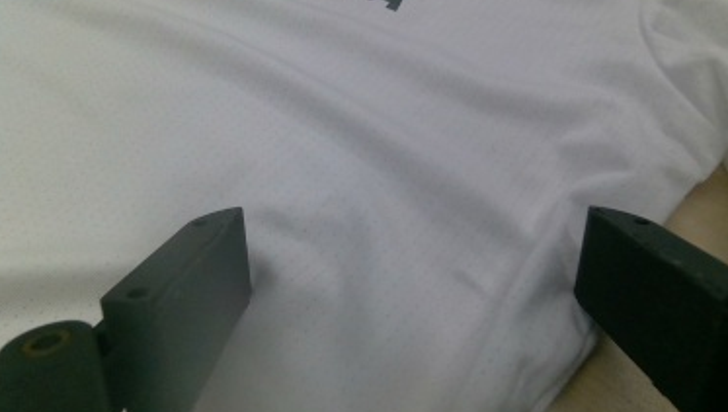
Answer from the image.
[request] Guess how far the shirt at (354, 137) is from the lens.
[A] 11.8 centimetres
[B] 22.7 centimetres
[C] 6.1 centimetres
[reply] A
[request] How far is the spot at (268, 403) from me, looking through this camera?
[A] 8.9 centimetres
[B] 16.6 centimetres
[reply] A
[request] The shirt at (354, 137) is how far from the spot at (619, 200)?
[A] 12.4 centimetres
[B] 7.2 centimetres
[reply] B
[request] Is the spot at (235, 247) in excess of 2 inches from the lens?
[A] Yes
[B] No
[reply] A
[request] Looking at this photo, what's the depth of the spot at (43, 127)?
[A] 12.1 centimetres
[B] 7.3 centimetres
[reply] A
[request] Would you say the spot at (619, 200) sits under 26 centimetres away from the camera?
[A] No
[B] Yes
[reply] B
